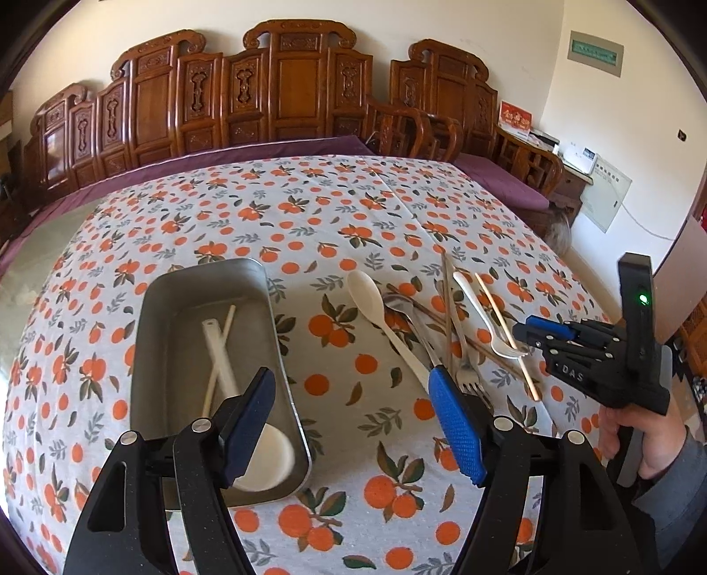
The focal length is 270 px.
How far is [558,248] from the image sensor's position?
1.388 meters

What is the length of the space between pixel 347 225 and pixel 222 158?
2.747ft

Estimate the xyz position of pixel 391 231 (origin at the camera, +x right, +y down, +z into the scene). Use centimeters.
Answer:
(5.8, -10.4, 39.8)

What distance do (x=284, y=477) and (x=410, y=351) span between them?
0.157m

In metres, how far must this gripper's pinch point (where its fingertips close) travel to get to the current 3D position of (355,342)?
0.129

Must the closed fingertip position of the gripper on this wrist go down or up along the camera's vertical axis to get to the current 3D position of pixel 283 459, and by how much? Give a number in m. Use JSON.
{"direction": "down", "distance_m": 0.081}

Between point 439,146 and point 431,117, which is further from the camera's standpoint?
point 439,146

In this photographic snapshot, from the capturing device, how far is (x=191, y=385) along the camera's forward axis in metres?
0.204

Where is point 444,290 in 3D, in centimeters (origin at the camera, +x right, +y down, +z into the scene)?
(11.1, -1.3, 31.6)

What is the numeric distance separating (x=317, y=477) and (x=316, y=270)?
0.739 ft

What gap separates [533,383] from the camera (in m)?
0.242

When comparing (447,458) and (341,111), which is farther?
(341,111)

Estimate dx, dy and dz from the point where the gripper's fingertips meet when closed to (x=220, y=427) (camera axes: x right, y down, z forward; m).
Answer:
(-0.042, 0.006, -0.057)

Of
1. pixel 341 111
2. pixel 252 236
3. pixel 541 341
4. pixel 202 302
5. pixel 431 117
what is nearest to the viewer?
pixel 541 341

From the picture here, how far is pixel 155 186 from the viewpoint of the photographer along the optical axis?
46.8 cm

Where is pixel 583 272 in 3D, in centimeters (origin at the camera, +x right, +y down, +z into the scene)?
(152.6, -19.0, 131.4)

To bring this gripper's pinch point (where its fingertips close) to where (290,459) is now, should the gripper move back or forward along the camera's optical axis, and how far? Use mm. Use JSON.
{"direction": "forward", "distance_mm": 42}

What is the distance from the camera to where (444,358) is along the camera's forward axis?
257 mm

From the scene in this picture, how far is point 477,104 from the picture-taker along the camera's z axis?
114.1cm

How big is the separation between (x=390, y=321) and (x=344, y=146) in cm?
99.5

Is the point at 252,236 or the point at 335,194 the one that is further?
the point at 335,194

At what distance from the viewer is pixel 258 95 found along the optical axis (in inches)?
35.67

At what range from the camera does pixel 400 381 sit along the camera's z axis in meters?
0.236

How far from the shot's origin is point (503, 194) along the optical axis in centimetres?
89.4

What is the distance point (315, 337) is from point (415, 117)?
0.792 m

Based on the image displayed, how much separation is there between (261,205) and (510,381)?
43.6 centimetres

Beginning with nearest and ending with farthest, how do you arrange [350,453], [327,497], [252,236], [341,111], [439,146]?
[327,497] < [350,453] < [252,236] < [439,146] < [341,111]
